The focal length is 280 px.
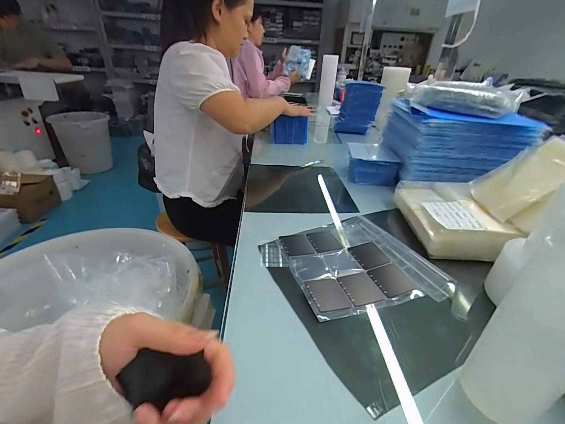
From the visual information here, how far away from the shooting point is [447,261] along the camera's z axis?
472 millimetres

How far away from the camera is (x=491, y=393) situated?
25.8 centimetres

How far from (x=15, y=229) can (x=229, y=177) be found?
150.4cm

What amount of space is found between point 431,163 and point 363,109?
1.875ft

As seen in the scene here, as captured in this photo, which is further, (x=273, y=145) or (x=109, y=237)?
(x=273, y=145)

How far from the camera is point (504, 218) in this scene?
45.9 cm

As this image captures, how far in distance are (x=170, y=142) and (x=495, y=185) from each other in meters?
0.808

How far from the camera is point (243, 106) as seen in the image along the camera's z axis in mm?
746

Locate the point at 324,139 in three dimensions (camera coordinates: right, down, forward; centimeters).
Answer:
(19.4, -33.6, 130.3)

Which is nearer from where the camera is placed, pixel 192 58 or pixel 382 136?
pixel 192 58

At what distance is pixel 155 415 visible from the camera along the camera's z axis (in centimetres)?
20.7

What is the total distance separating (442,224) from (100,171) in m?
2.515

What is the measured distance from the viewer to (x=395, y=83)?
3.894ft

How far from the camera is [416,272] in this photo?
43.5cm

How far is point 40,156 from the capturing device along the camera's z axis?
6.904 feet

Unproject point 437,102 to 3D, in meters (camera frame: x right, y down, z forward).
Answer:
(0.345, -0.242, 0.622)

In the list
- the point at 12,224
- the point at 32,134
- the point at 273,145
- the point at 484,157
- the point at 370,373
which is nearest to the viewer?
the point at 370,373

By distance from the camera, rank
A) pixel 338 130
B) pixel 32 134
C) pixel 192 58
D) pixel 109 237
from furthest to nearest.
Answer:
1. pixel 32 134
2. pixel 338 130
3. pixel 109 237
4. pixel 192 58

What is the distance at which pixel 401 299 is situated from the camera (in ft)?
1.262

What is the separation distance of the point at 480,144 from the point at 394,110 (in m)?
0.274

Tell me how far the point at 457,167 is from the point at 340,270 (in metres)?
0.400

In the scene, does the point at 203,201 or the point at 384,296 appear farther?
the point at 203,201

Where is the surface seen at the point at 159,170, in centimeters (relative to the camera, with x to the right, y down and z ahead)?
(-39.1, -13.3, 88.4)
